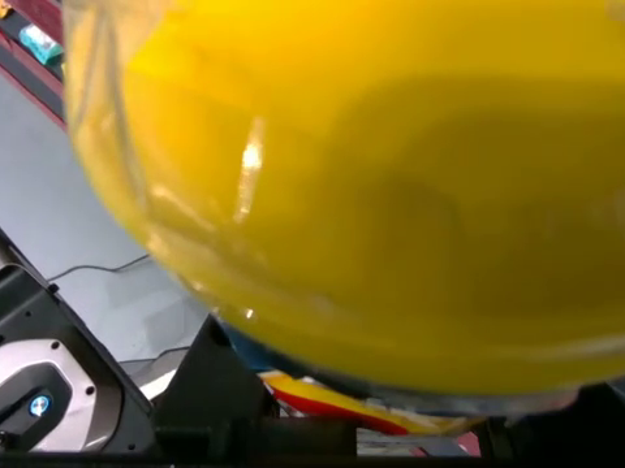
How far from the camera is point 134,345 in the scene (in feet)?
4.089

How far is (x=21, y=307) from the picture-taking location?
0.438 m

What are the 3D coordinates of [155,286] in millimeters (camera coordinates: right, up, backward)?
(-463, -157, -1295)

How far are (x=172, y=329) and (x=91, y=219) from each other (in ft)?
1.559

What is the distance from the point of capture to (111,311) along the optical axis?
1.295m

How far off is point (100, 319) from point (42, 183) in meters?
0.543

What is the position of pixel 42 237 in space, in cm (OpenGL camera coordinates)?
(-86.4, -1.1, -141.4)

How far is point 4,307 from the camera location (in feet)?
1.425

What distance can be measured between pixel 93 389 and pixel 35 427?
0.173ft

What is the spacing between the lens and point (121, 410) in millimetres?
395

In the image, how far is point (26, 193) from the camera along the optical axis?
148.0 cm

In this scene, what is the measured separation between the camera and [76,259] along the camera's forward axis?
1.367 meters

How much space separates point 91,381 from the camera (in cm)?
39.4

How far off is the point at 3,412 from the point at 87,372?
7.4cm

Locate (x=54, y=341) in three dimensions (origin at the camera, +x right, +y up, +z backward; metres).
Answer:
(-0.241, -0.101, -0.412)

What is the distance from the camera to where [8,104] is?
1640 millimetres
